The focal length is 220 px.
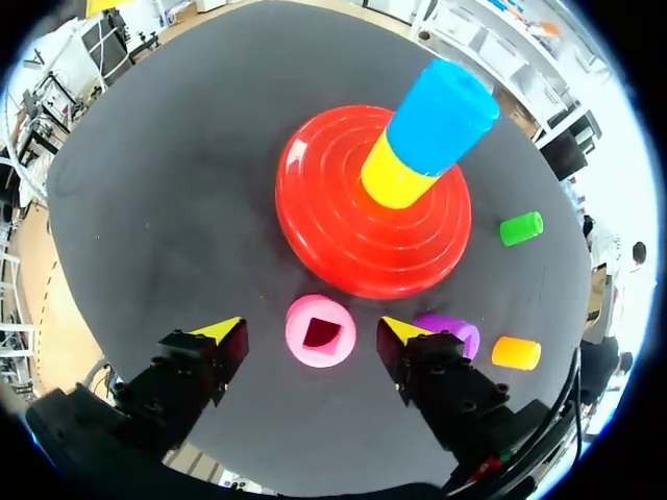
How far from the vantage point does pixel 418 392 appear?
6.3cm

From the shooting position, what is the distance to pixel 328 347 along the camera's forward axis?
9.6 centimetres

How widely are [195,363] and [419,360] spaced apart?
0.271 ft

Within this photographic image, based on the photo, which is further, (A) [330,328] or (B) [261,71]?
(B) [261,71]

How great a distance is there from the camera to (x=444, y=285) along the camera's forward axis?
0.542 feet

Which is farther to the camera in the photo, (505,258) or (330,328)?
(505,258)

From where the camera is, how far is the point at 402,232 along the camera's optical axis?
14.4 centimetres

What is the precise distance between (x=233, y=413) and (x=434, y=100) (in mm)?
235

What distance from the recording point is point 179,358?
62 mm

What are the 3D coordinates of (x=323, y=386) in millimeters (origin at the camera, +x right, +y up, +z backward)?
(2, -109, -141)

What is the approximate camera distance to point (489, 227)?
0.18 meters

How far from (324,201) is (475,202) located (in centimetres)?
16.5

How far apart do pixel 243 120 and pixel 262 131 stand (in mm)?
27

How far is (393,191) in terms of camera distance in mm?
131

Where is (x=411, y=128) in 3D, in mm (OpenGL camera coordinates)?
(42, 54, -87)

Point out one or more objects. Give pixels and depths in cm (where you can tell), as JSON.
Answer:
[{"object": "pink cylinder", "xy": [320, 331], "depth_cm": 9.7}, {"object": "yellow cylinder", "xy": [396, 177], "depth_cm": 11.9}, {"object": "purple cylinder", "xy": [459, 331]}, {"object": "blue cylinder", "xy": [443, 116], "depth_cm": 6.9}]

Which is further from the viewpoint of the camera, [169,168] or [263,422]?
[169,168]

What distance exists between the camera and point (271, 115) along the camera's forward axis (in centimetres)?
18.5
